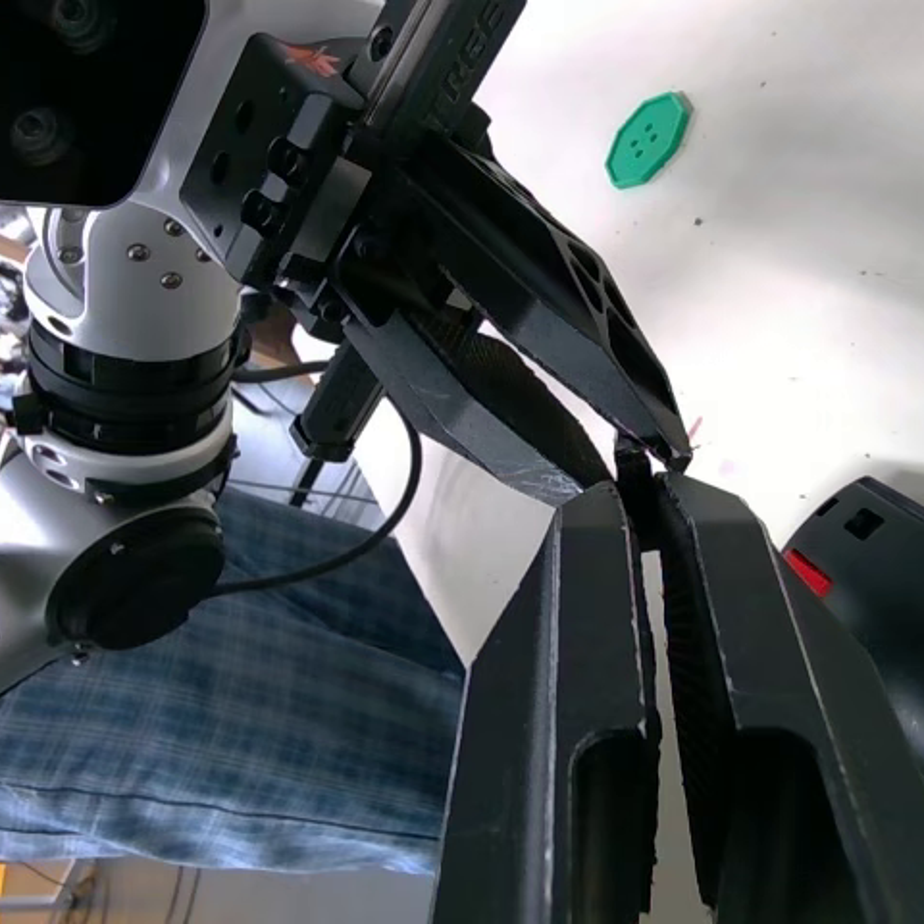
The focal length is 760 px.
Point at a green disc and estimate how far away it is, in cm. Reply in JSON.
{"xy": [647, 143], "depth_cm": 33.8}
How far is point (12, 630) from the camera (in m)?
0.265
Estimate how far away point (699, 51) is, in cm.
34.1
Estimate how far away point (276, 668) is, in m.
0.646
